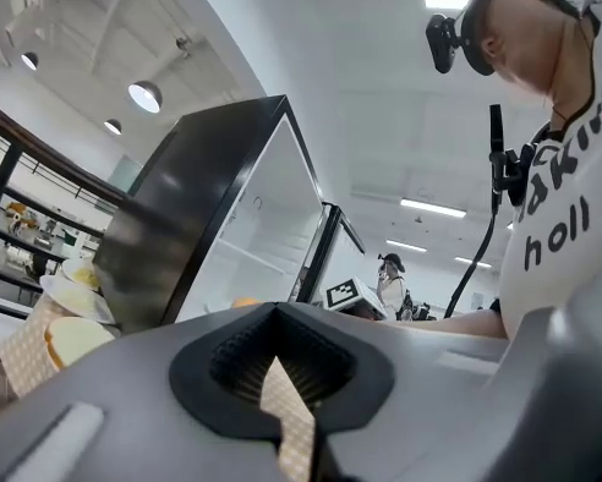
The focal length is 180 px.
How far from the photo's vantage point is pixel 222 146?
0.25 m

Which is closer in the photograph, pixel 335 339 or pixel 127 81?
pixel 335 339

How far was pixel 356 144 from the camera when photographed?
3.15 metres

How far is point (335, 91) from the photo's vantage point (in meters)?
2.20

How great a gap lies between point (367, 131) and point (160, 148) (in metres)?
3.32

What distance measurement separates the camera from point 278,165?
0.41 meters

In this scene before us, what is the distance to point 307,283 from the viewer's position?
55.8cm

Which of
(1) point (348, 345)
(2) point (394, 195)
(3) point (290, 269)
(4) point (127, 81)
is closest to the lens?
(1) point (348, 345)

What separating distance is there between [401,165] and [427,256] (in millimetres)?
4283

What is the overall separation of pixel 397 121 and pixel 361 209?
3.02 m

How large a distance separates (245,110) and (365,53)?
2575mm

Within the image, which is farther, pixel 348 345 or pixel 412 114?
pixel 412 114

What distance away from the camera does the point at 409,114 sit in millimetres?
2195

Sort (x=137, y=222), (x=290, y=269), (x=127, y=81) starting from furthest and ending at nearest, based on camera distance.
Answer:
(x=127, y=81) > (x=290, y=269) > (x=137, y=222)

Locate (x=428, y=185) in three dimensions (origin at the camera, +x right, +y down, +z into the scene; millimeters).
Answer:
(2725, -1089, 3430)

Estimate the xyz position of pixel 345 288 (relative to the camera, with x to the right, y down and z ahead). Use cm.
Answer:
(7.4, 7.8, 30.3)

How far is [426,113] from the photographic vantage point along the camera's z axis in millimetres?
2057

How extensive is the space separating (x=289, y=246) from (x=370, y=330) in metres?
0.52

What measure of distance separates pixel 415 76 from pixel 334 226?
8.573 feet

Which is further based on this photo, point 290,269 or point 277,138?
point 290,269

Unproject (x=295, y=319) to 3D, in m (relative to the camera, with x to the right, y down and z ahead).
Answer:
(-0.002, 0.041, 0.094)

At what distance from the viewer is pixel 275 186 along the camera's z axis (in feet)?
1.70

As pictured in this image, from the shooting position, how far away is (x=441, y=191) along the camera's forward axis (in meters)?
3.43
